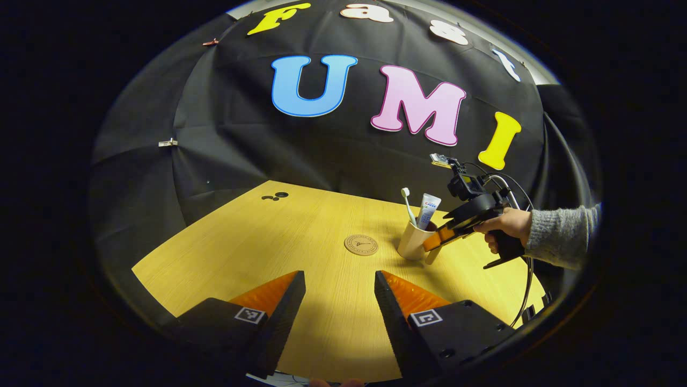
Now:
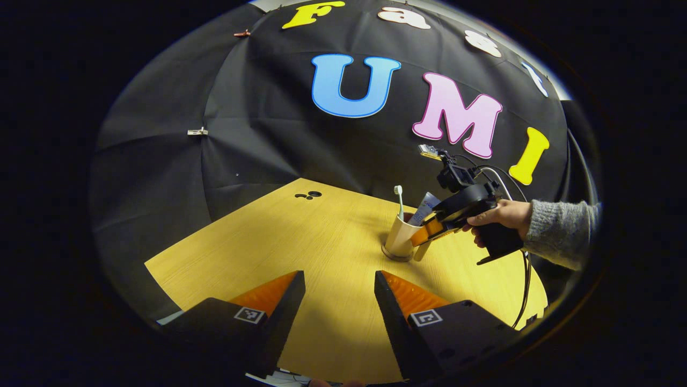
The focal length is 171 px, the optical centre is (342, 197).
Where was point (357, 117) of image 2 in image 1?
[316, 116]
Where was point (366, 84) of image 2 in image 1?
[323, 83]
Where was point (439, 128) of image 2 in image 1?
[399, 119]
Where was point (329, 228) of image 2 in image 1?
[293, 226]
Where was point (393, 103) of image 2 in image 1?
[351, 99]
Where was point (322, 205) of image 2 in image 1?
[288, 205]
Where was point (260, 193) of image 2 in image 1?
[232, 198]
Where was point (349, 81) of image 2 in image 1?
[306, 81]
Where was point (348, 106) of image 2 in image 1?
[306, 106]
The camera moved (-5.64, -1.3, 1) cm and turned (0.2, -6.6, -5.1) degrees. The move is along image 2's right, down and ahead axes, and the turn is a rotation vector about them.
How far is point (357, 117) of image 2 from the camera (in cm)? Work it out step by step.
Match in image 1: (316, 116)
Lens distortion: too large to triangulate
Depth by eye ≈ 57.6 cm
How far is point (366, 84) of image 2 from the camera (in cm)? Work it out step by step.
Match in image 1: (323, 83)
Lens distortion: too large to triangulate
Depth by eye ≈ 49.4 cm
